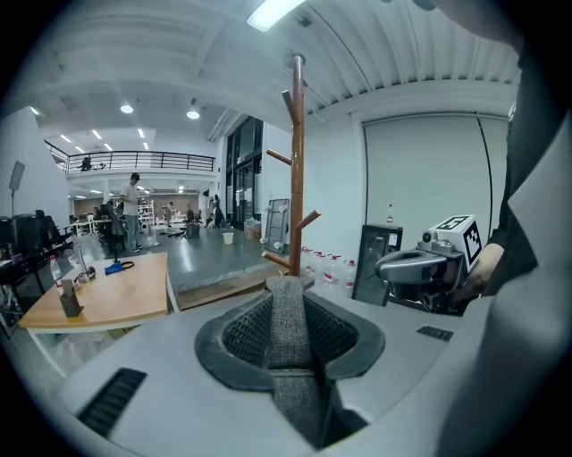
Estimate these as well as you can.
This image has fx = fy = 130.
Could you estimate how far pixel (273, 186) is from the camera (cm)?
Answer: 299.1 cm
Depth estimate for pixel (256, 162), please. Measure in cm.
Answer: 375.7 cm
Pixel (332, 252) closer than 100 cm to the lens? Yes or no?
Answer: no
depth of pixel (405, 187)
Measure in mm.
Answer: 1415 mm
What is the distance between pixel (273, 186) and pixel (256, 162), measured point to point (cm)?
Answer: 142.5 cm
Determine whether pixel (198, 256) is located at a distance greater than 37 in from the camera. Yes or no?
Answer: yes
